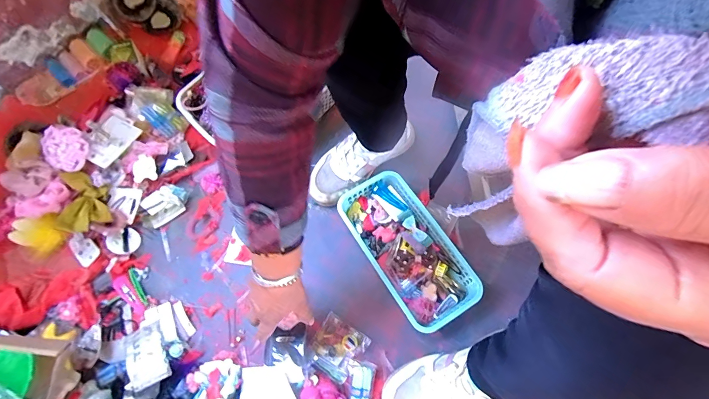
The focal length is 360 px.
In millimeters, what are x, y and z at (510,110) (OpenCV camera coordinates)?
(57, -32, 130)

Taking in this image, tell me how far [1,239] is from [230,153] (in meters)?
0.646

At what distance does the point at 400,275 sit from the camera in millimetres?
618

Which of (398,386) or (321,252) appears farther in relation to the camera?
(321,252)

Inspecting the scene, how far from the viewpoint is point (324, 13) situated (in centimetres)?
22.1

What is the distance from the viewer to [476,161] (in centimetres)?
23.4

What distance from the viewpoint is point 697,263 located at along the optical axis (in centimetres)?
9.0

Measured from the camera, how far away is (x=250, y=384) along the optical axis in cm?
53.8

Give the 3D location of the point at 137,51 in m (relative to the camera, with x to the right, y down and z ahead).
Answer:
(-0.467, -0.319, 0.771)

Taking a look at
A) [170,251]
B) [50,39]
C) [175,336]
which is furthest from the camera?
[50,39]

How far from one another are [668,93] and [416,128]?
2.074 ft

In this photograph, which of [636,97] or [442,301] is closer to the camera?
[636,97]

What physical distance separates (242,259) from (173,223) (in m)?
0.156

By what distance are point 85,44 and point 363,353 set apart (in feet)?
2.886

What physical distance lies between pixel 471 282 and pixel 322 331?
9.99 inches

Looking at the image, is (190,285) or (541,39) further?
(190,285)

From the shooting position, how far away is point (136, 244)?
2.141 ft

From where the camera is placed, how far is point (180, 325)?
1.950ft

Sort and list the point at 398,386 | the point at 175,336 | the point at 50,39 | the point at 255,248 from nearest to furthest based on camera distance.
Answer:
the point at 255,248 → the point at 398,386 → the point at 175,336 → the point at 50,39

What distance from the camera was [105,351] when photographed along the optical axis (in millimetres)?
570

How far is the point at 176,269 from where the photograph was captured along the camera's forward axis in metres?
0.644

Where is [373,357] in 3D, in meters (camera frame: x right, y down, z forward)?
(0.030, 0.249, 0.566)
